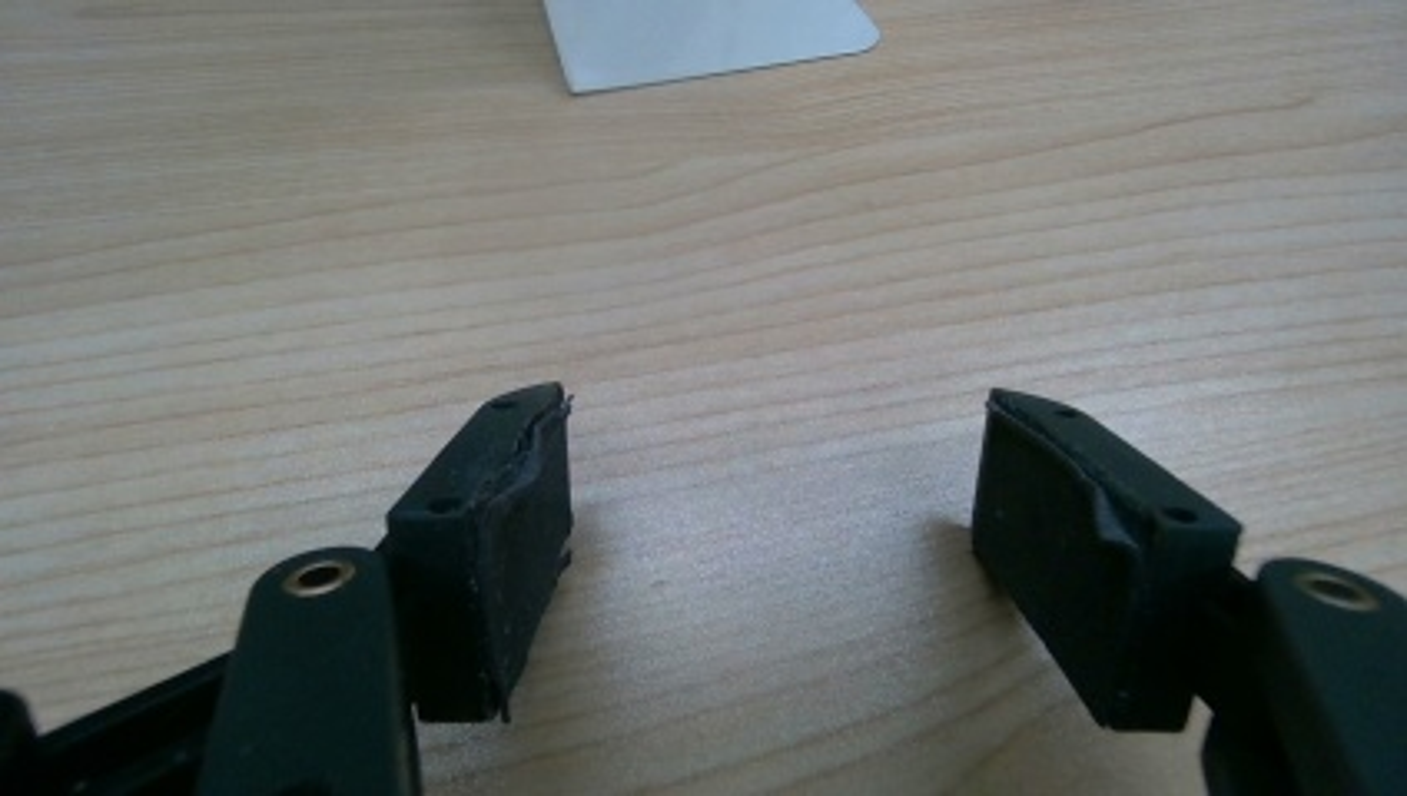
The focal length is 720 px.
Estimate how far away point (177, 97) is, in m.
0.171
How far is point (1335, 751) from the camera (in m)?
0.047
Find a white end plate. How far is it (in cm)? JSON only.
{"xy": [632, 41], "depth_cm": 18.5}
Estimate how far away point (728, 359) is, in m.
0.126
